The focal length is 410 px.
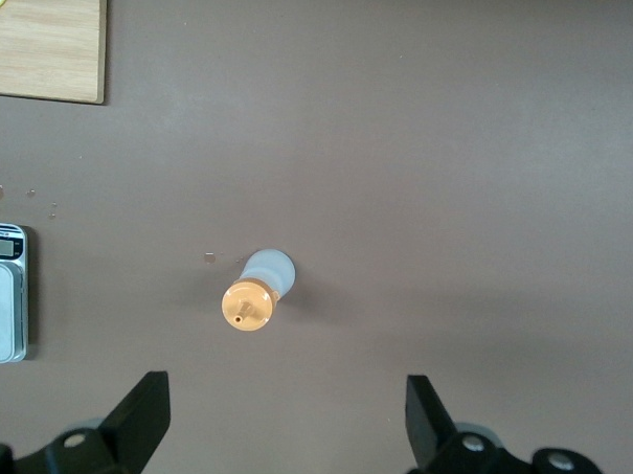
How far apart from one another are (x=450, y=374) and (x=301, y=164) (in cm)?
36.9

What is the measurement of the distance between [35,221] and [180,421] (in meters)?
0.364

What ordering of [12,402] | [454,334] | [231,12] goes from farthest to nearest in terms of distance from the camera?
[12,402] > [454,334] > [231,12]

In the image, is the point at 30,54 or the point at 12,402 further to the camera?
the point at 12,402

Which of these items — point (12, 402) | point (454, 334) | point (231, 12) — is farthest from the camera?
point (12, 402)

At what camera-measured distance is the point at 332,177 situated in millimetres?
554

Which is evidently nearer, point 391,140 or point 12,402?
point 391,140

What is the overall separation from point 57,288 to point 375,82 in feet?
1.777

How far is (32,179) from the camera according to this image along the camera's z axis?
1.872 ft

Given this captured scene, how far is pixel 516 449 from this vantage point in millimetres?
599

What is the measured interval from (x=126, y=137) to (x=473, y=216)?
1.610ft

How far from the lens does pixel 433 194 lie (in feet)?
1.809

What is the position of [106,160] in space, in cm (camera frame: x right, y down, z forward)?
(-29.4, -10.7, 56.3)

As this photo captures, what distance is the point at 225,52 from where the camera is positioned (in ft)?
1.758

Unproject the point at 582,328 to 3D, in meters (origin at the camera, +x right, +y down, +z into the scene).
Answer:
(0.378, 0.129, 0.569)

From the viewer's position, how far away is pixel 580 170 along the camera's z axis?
21.22 inches

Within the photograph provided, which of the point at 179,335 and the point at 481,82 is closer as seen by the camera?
the point at 481,82

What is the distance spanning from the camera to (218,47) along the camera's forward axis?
535 mm

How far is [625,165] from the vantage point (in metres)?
0.536

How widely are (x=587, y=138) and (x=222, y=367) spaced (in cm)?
60.1

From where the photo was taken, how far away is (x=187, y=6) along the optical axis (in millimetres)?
529

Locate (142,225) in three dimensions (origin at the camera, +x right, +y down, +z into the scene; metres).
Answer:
(-0.247, -0.016, 0.574)

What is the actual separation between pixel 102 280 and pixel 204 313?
0.516 ft
